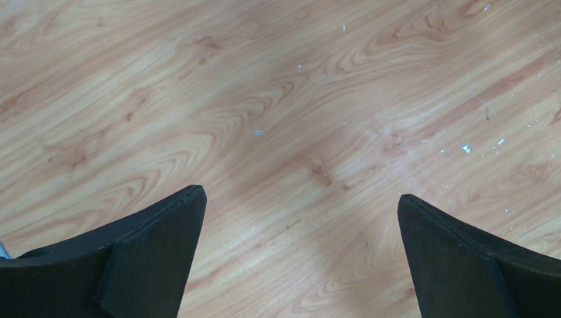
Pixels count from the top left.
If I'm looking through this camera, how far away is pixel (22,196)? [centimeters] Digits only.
36.2

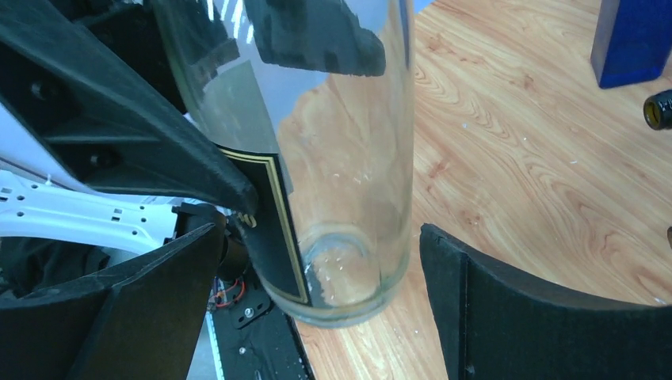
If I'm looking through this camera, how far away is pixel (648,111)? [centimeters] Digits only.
25.7

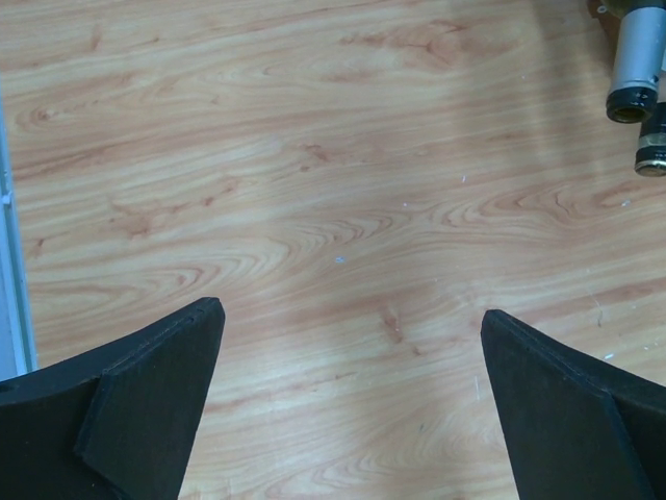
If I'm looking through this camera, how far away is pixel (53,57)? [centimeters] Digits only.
45.1

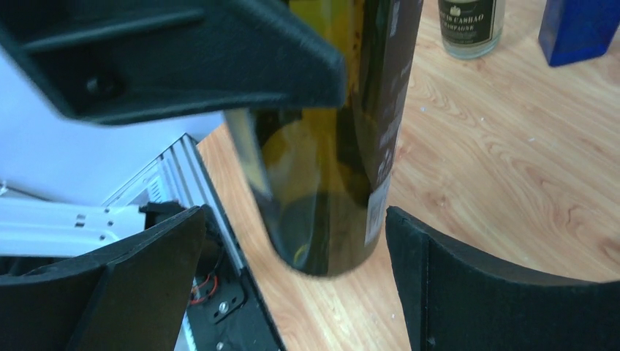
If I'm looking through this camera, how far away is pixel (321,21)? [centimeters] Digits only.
8.2

